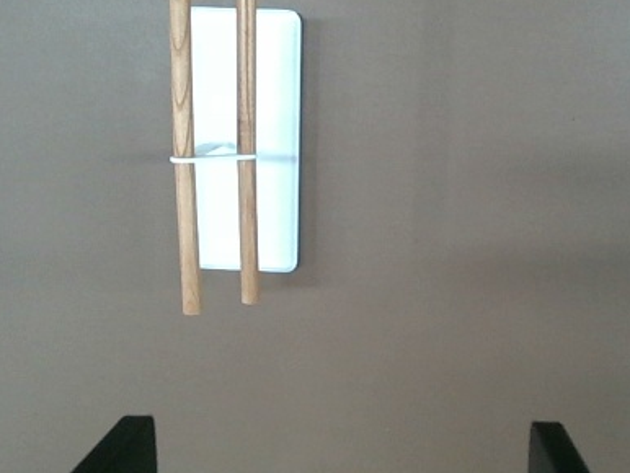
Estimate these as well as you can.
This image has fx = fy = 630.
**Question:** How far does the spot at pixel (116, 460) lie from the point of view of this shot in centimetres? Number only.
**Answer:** 13.6

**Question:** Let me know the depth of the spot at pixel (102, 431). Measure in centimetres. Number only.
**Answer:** 68.4

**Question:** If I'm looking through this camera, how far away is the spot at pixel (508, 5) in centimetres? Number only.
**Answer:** 53.7

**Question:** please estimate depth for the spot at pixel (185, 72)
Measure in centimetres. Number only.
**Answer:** 46.0

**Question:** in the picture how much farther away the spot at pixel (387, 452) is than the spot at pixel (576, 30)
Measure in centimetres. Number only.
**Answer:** 11.4

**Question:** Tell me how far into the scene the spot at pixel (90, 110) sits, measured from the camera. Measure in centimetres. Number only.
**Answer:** 61.0

